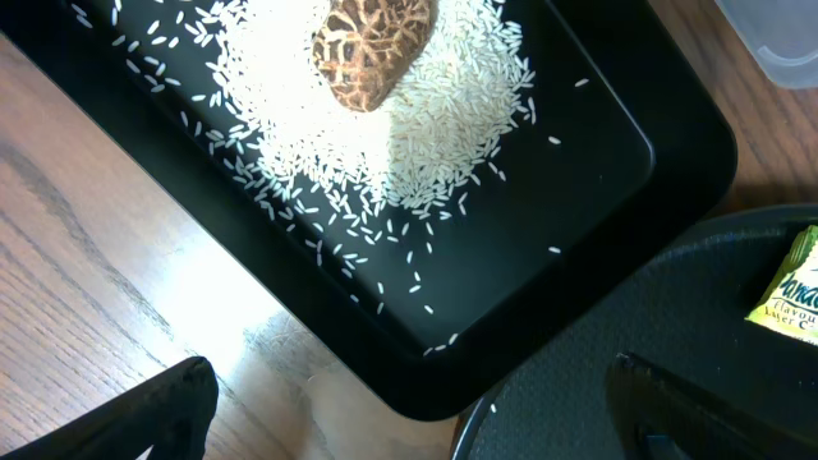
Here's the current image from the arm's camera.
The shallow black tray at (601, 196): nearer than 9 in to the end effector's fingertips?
yes
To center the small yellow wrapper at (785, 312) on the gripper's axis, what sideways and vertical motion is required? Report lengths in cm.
The gripper should go 19.9 cm right and 6.3 cm down.
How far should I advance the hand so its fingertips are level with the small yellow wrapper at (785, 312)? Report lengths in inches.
Estimated 4.2 in.
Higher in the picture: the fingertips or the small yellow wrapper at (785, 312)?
In the picture, the small yellow wrapper at (785, 312) appears higher than the fingertips.
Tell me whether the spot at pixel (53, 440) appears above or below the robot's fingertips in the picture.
In the picture, the spot at pixel (53, 440) is below the robot's fingertips.
